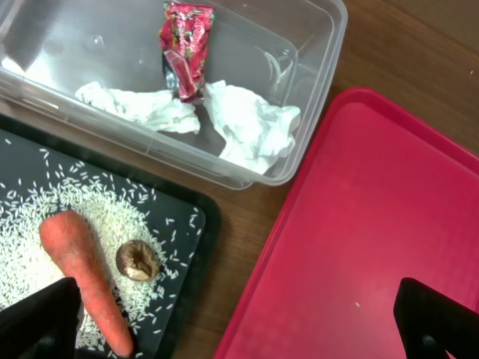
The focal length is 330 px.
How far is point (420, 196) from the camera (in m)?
0.405
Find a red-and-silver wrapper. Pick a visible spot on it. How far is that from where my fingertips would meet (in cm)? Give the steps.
Where the fingertips would meet: at (237, 294), depth ≈ 9.5 cm
Red-and-silver wrapper: at (184, 34), depth ≈ 34.4 cm
Forward = object depth - fingertip depth = 34.4 - 9.5 = 24.9 cm
Right of the fingertips ≈ -6.0 cm
Down from the fingertips ≈ -19.0 cm
Straight-line distance = √(forward² + right² + down²) = √(24.9² + (-6.0)² + (-19.0)²) = 31.9 cm
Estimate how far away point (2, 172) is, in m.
0.303
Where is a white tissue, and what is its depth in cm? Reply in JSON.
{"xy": [254, 125], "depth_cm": 31.0}
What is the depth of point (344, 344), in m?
0.361
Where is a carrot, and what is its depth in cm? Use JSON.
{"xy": [64, 230], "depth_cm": 27.7}
